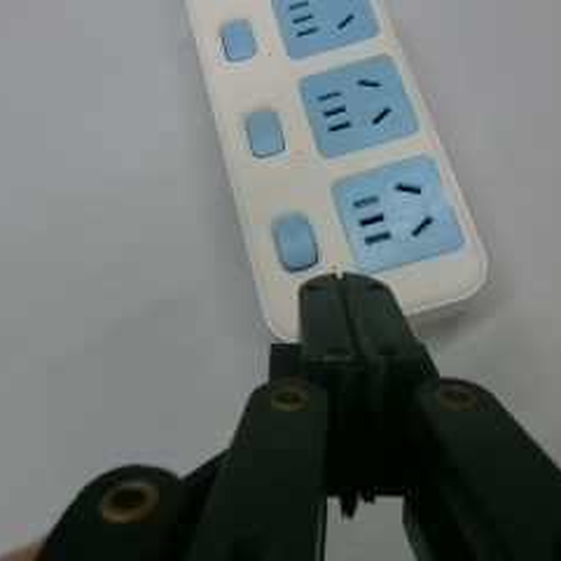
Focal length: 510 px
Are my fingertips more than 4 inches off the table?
Nope

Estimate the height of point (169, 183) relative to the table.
0.0 inches

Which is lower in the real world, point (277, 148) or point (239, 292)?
Point (239, 292)

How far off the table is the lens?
7.1 inches

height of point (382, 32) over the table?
1.2 inches

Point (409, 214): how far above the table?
1.2 inches

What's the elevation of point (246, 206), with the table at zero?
1.1 inches

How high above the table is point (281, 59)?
1.2 inches

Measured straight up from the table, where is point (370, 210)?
1.2 inches

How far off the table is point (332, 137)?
1.2 inches

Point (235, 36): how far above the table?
1.2 inches

